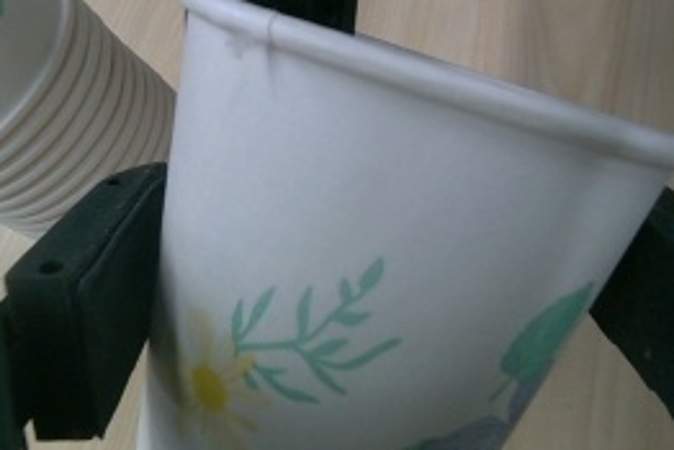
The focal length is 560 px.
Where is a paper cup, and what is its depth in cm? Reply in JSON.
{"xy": [410, 204], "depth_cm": 5.3}
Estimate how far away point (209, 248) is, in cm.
6.4
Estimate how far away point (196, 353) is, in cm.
6.9
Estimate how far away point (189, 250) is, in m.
0.067
